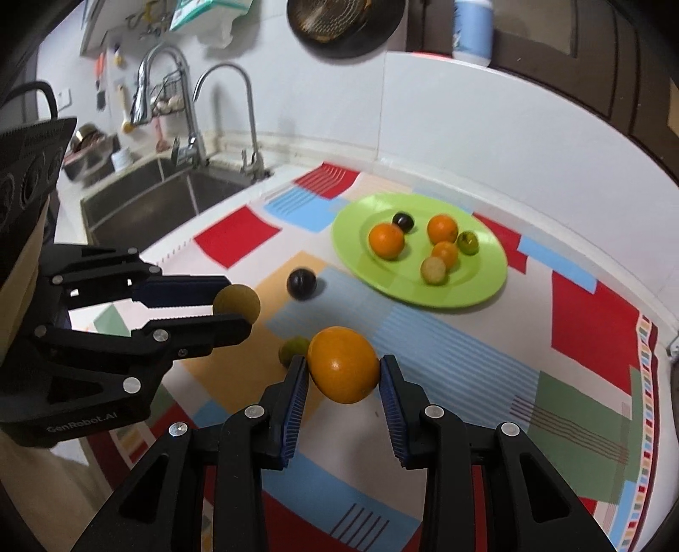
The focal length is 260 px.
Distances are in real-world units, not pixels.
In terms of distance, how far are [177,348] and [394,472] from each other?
15.5 centimetres

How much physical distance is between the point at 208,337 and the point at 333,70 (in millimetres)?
469

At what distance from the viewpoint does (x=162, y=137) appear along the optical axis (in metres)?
0.80

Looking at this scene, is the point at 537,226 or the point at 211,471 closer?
the point at 211,471

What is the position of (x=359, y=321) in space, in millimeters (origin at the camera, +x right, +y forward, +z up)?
(14, 235, -26)

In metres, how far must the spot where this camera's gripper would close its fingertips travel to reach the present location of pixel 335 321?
0.11

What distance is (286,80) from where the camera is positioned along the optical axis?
0.39 m

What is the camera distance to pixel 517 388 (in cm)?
18.6

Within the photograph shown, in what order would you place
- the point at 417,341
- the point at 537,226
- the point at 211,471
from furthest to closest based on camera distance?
1. the point at 537,226
2. the point at 417,341
3. the point at 211,471

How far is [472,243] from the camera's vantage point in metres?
0.28

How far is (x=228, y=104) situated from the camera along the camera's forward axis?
1.667ft

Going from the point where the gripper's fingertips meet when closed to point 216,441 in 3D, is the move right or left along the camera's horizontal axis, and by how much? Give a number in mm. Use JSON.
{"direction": "left", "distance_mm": 39}

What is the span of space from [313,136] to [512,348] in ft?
1.62

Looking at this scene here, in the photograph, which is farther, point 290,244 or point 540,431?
point 290,244

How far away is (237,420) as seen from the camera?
0.223 feet

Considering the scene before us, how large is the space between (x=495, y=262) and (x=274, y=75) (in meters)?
0.54

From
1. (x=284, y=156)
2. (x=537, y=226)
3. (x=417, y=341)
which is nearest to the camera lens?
(x=417, y=341)

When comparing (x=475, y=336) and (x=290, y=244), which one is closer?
(x=475, y=336)

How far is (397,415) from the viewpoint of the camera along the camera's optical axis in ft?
0.25

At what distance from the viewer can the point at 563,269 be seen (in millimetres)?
289

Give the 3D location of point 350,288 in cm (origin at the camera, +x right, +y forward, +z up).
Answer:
(0.7, 26.2, 0.3)

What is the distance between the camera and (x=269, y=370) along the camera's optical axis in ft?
0.65

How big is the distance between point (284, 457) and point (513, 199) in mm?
420

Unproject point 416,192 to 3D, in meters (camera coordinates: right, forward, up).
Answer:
(0.118, 0.385, 0.159)

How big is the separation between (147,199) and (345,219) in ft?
1.90

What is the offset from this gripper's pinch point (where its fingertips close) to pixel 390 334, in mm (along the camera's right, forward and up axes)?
(41, 97, -1)

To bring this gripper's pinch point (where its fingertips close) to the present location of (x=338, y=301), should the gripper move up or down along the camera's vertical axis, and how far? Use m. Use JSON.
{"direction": "up", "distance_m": 0.028}
